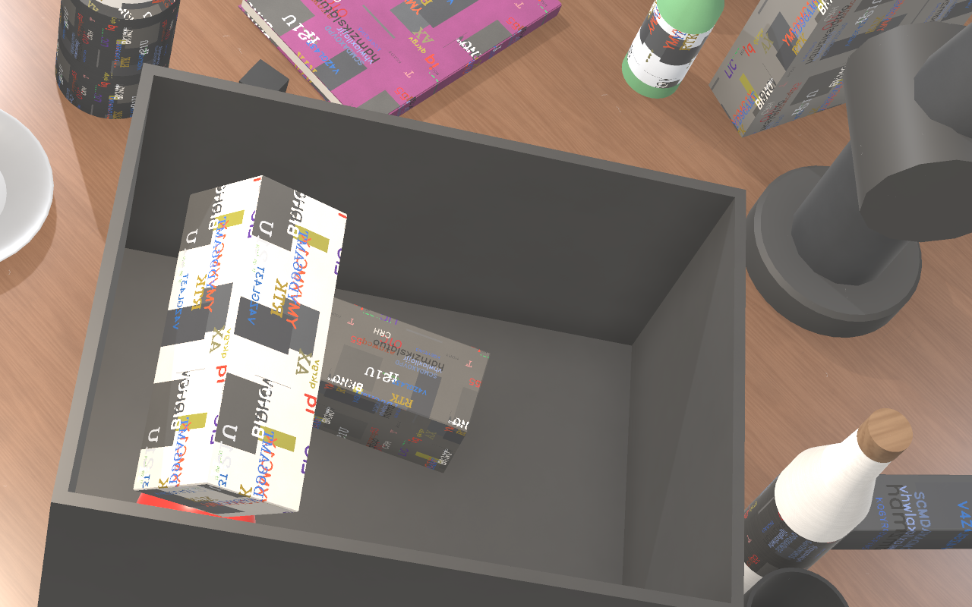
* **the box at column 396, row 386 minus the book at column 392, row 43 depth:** -0.7 feet
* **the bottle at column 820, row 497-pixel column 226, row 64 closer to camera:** the bottle at column 820, row 497
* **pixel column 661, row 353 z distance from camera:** 4.3 feet
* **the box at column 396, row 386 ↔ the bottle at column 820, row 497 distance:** 1.0 feet
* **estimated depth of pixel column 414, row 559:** 3.4 feet
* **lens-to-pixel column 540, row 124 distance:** 4.9 feet
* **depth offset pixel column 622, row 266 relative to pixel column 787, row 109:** -0.7 feet
